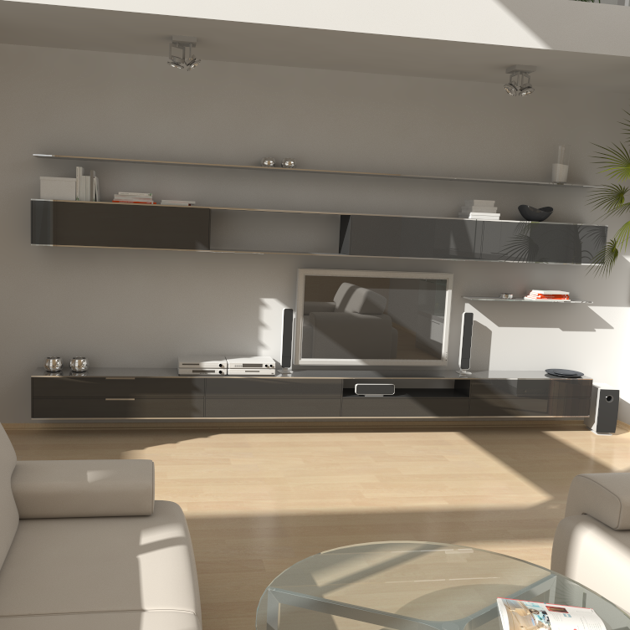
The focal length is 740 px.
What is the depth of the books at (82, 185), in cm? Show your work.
Edge pixels: (81, 166), (81, 200)
Real span ≈ 23.6 cm
Apparent span = 200 − 166 = 34 px
Depth = focal length × real span / apparent span = 740 × 23.6 / 34 = 513.6 cm
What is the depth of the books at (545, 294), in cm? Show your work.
Edge pixels: (527, 294), (569, 295)
Real span ≈ 33.3 cm
Apparent span = √((569 − 527)² + (295 − 294)²) = 42 px
Depth = focal length × real span / apparent span = 740 × 33.3 / 42 = 586.7 cm
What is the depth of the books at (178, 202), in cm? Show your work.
Edge pixels: (160, 202), (195, 203)
Real span ≈ 24.3 cm
Apparent span = √((195 − 160)² + (203 − 202)²) = 35 px
Depth = focal length × real span / apparent span = 740 × 24.3 / 35 = 513.8 cm
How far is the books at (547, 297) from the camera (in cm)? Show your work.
Edge pixels: (525, 297), (569, 297)
Real span ≈ 34.8 cm
Apparent span = 569 − 525 = 44 px
Depth = focal length × real span / apparent span = 740 × 34.8 / 44 = 585.3 cm
